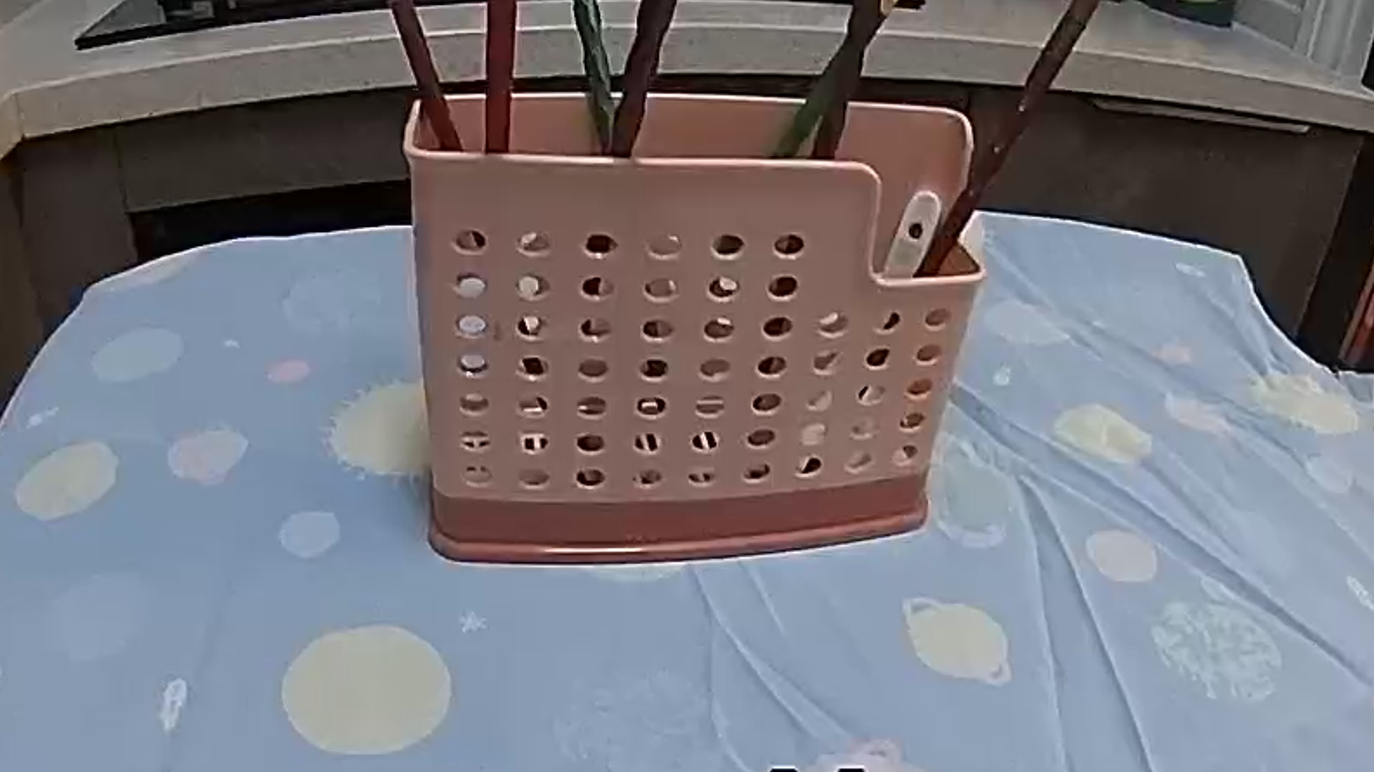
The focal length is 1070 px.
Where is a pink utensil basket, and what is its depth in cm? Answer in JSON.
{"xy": [665, 353], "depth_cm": 32.3}
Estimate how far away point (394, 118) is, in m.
0.729
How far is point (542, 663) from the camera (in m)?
0.323
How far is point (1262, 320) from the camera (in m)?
0.613
